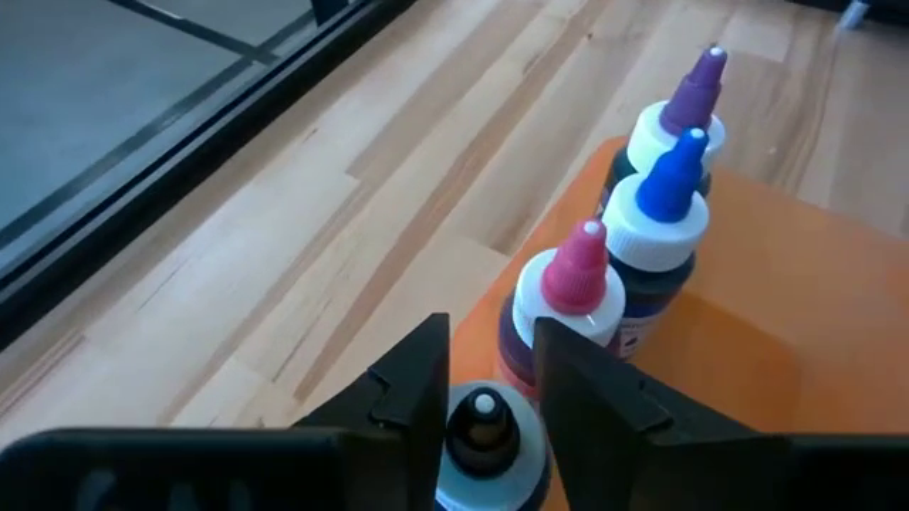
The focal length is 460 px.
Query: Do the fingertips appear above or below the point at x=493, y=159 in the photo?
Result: below
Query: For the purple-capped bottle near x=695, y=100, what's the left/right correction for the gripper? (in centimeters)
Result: right: 6.0
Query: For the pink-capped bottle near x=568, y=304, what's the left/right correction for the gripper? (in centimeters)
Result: right: 1.5
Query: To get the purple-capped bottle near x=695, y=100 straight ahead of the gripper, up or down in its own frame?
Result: up
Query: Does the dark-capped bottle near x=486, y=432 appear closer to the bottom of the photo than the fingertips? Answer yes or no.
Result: yes
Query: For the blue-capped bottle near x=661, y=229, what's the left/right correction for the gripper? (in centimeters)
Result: right: 4.4
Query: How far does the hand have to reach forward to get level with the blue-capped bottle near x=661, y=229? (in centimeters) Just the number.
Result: 2.2
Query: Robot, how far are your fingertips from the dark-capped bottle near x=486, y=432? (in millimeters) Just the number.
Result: 27
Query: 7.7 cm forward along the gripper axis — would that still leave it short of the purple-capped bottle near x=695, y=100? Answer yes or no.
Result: no
